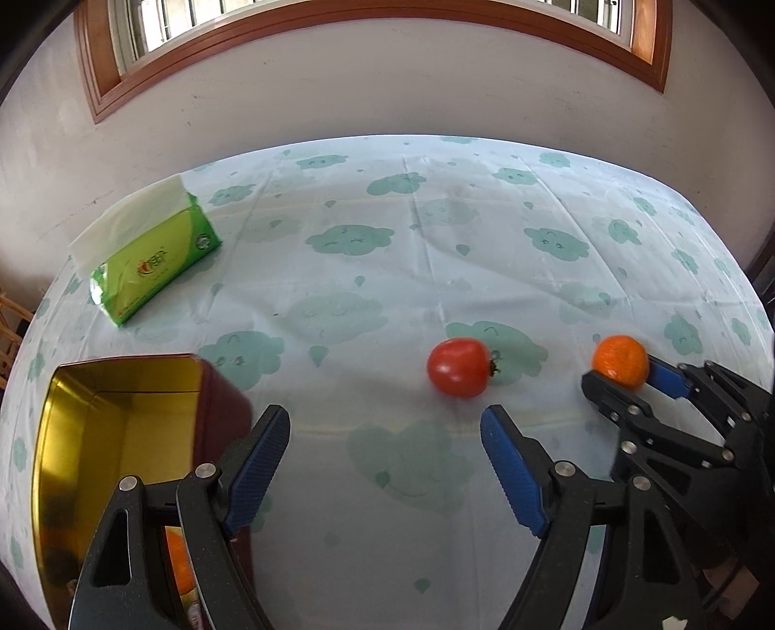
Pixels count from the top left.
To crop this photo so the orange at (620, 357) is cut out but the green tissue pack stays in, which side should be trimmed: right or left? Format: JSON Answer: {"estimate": "right"}
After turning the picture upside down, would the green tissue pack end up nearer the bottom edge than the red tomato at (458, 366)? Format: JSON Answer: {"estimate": "yes"}
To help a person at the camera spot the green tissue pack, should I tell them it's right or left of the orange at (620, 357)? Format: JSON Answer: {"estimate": "left"}
